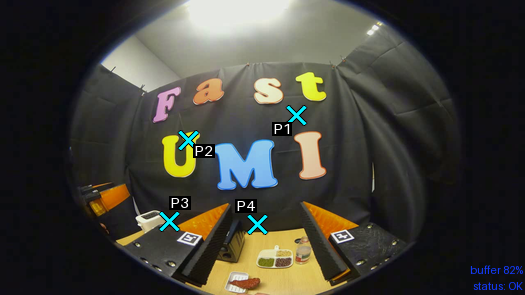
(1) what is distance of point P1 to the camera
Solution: roughly 753 mm
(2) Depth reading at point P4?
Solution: roughly 669 mm
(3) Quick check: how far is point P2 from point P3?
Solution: roughly 675 mm
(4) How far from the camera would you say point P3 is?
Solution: roughly 629 mm
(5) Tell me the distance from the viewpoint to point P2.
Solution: roughly 722 mm
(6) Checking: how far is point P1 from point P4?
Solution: roughly 783 mm
